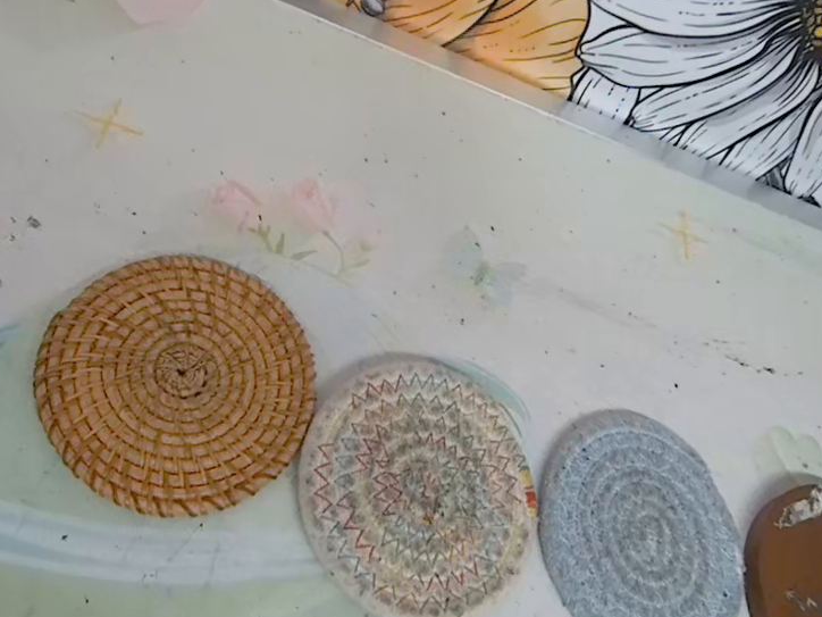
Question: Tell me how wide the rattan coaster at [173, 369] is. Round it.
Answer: Approximately 10cm.

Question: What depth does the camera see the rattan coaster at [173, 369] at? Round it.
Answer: 31cm or so.

